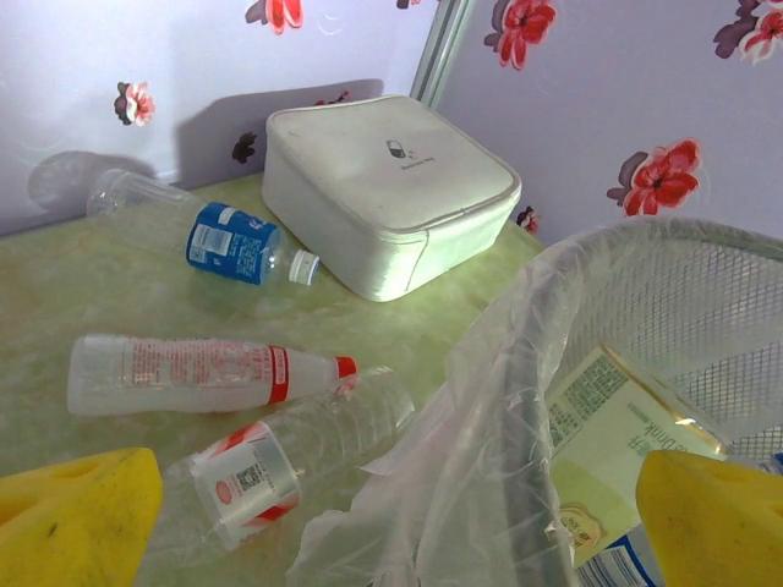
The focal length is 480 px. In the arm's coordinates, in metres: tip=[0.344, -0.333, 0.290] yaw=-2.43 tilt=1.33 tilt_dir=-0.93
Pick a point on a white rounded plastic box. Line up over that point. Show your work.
White rounded plastic box: at (382, 186)
Spot straight below the gripper: below the image
Gap right in the image ≈ 0.028 m
Gap up in the image ≈ 0.380 m
Image right, in the arm's axes = (cos(yaw), sin(yaw)) = (cos(-2.43), sin(-2.43)) = (-0.757, -0.653)
Image up, in the arm's axes = (-sin(yaw), cos(yaw)) = (0.653, -0.757)
Move = gap right * image right + gap up * image up = 0.028 * (-0.757, -0.653) + 0.380 * (0.653, -0.757) = (0.227, -0.306) m
Target = tip + move = (0.344, -0.333) + (0.227, -0.306) = (0.571, -0.639) m
Distance to move = sqrt(0.227^2 + (-0.306)^2) = 0.381 m
Already lined up (within 0.02 m)? 0.381 >= 0.02, so no
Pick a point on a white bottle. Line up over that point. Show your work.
White bottle: at (120, 373)
Spot straight below the gripper: below the image
Gap right in the image ≈ -0.129 m
Gap up in the image ≈ 0.139 m
Image right, in the arm's axes = (cos(yaw), sin(yaw)) = (cos(-2.43), sin(-2.43)) = (-0.757, -0.653)
Image up, in the arm's axes = (-sin(yaw), cos(yaw)) = (0.653, -0.757)
Move = gap right * image right + gap up * image up = -0.129 * (-0.757, -0.653) + 0.139 * (0.653, -0.757) = (0.188, -0.021) m
Target = tip + move = (0.344, -0.333) + (0.188, -0.021) = (0.532, -0.354) m
Distance to move = sqrt(0.188^2 + (-0.021)^2) = 0.189 m
Already lined up (within 0.02 m)? 0.189 >= 0.02, so no
